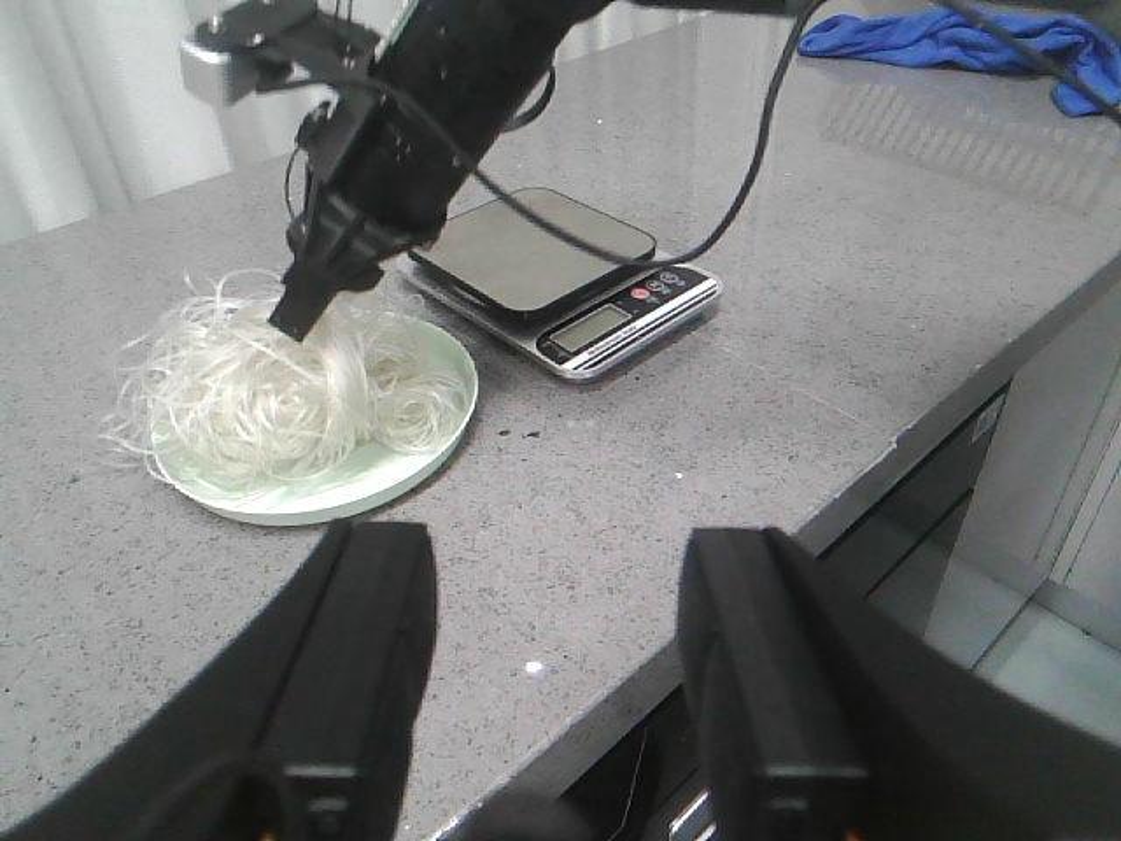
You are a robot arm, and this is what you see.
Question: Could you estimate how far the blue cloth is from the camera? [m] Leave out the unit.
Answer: 0.983

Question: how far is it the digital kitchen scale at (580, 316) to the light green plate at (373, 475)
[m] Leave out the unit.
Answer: 0.174

